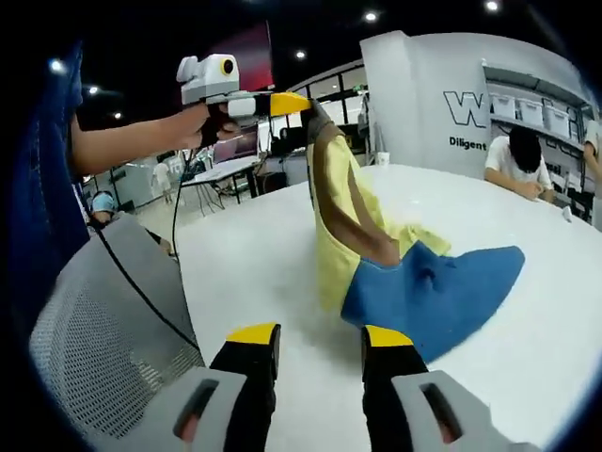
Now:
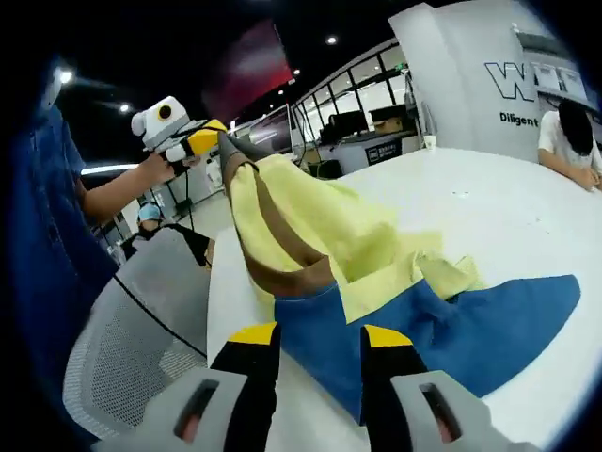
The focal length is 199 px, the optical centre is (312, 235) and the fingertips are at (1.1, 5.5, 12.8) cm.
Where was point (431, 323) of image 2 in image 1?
[428, 278]
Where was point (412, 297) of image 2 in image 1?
[413, 255]
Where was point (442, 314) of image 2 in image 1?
[437, 268]
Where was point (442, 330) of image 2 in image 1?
[436, 282]
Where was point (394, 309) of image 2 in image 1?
[401, 267]
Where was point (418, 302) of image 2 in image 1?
[418, 260]
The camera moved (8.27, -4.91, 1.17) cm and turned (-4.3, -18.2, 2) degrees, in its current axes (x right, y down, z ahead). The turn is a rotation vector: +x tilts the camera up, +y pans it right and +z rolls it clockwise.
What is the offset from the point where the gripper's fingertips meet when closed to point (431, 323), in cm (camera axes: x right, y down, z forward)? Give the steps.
In image 1: (428, 278)
Lens distortion: significant, but it mostly cancels in the depth
Without the rotation = (428, 278) rotated by (4.3, 18.2, -2) degrees = (535, 266)
Shift in x = 535 - 431 = 104 px
Pixels from centre = 535 - 312 = 223 px
Depth = (focal length · move right - pixels from centre · move ahead) / shift = (199 · 8.27 - 223 · 1.17) / 104 = (1645.73 - 260.91) / 104 = 1384.82 / 104 = 13.3 cm
Right of the camera ≈ 10.0 cm
Down from the camera ≈ 7.3 cm
From the fingertips = (right, down, depth) - fingertips = (10.0, 7.3, 13.3) - (1.1, 5.5, 12.8) = (8.9, 1.8, 0.5) cm
Is that point where the fingertips would close? no
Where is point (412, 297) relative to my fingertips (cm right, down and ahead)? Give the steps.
In image 1: (413, 255)
Lens distortion: significant, but it mostly cancels in the depth
Without the rotation = (413, 255) rotated by (4.3, 18.2, -2) degrees = (512, 237)
Shift in x = 512 - 412 = 100 px
Pixels from centre = 512 - 312 = 200 px
Depth = (focal length · move right - pixels from centre · move ahead) / shift = (199 · 8.27 - 200 · 1.17) / 100 = (1645.73 - 234) / 100 = 1411.73 / 100 = 14.1 cm
Right of the camera ≈ 8.1 cm
Down from the camera ≈ 5.0 cm
From the fingertips = (right, down, depth) - fingertips = (8.1, 5.0, 14.1) - (1.1, 5.5, 12.8) = (7.0, -0.5, 1.3) cm
Is that point where the fingertips would close? no
